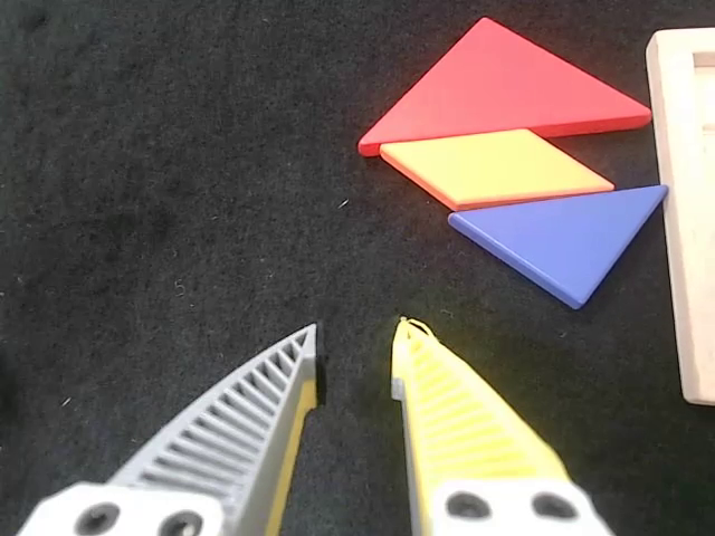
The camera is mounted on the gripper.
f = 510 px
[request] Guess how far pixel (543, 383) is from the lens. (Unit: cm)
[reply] 14.7cm
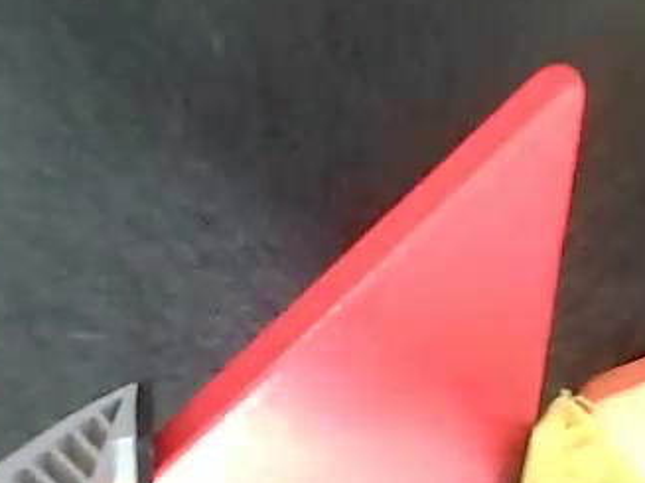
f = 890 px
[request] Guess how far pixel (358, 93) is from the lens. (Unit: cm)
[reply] 15.4cm
